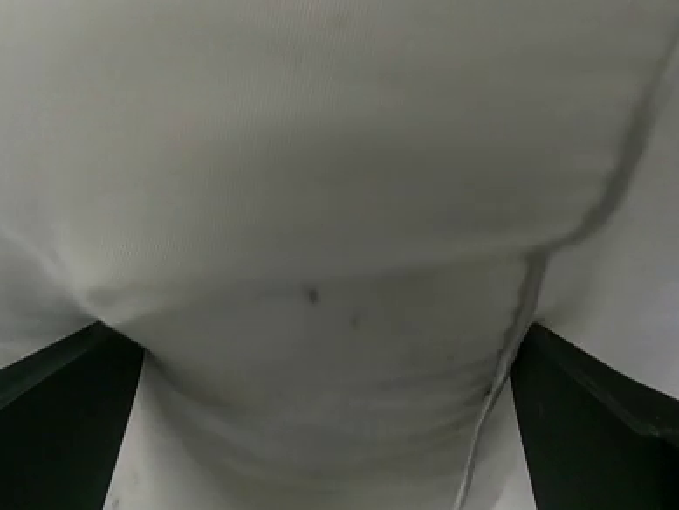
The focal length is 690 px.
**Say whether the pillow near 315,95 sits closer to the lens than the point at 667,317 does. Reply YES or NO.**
YES

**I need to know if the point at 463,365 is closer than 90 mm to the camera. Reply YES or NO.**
NO

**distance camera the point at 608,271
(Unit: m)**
0.212 m

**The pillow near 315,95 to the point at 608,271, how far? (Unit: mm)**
132 mm

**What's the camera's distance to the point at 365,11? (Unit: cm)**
11.3 cm

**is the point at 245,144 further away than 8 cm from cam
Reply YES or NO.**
YES

